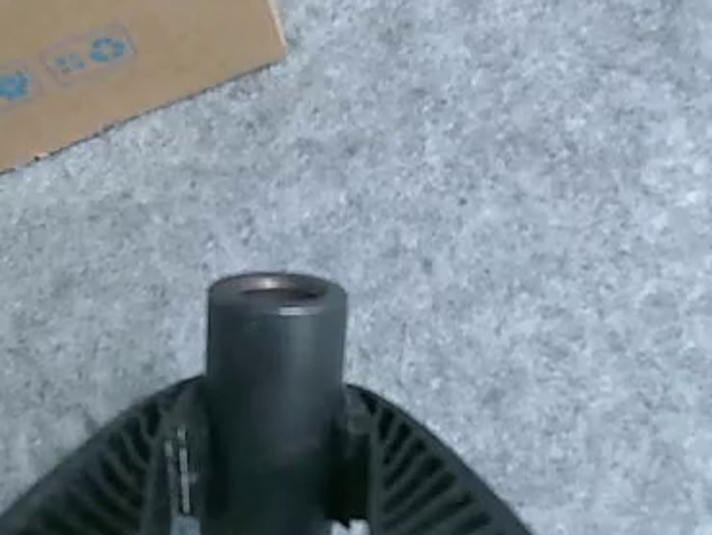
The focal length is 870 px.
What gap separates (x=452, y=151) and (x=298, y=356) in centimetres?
9.3

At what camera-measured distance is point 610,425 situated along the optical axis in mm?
162

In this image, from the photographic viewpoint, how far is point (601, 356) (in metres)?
0.167

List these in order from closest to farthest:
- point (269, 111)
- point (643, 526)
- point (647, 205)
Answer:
point (643, 526), point (647, 205), point (269, 111)

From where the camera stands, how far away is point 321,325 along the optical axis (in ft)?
0.357

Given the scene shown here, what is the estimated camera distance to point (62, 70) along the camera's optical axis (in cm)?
18.7

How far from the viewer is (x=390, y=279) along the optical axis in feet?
0.586

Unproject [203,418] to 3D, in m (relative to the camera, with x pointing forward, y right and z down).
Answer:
(0.113, -0.020, 0.020)

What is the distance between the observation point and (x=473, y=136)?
19.0cm

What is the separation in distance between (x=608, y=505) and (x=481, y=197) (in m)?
0.065

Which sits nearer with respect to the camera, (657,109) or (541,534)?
(541,534)

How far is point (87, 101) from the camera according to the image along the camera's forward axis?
197 mm

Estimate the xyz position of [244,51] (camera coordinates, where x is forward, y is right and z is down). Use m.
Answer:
(0.201, -0.026, -0.050)

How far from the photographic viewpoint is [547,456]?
0.161m

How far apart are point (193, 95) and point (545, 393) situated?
108mm

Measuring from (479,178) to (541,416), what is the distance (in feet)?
0.170

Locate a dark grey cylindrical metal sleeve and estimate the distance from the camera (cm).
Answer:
(273, 338), 10.6 cm
